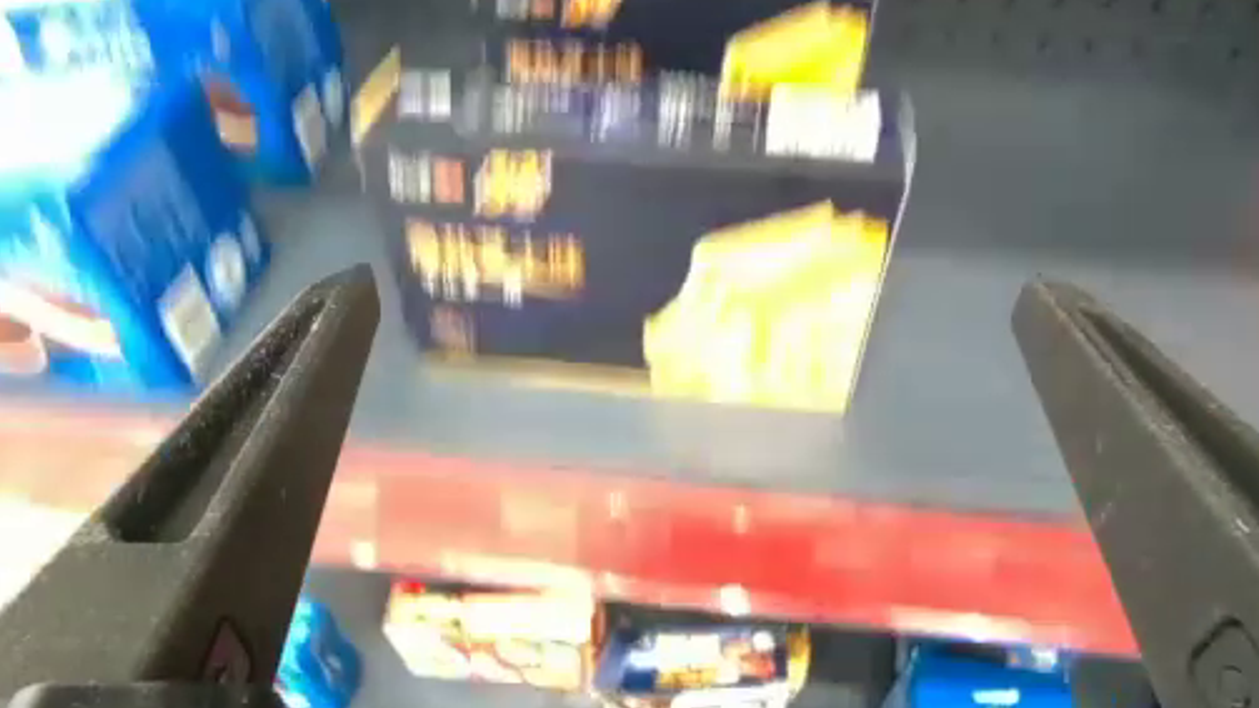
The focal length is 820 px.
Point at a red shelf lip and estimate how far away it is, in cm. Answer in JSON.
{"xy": [634, 536], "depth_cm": 27.5}
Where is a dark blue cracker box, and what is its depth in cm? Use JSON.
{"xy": [48, 248], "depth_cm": 24.9}
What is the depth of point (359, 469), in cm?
27.5
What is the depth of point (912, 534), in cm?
26.3
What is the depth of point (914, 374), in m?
0.30
